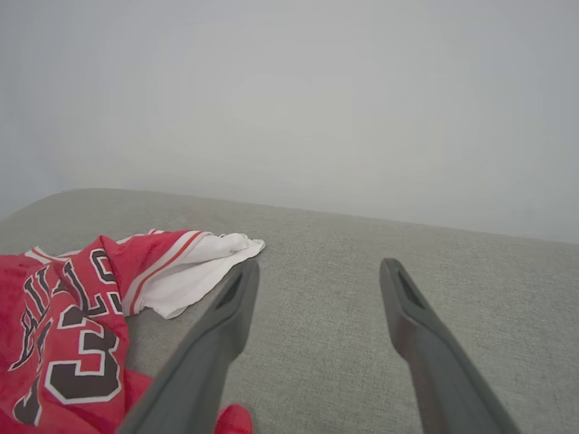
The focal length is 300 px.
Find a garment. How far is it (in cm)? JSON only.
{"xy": [27, 329], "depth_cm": 24.8}
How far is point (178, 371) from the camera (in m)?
0.064
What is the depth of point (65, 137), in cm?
72.7
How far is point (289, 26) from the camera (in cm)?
44.2
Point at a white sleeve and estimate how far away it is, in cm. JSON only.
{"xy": [185, 282], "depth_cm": 30.4}
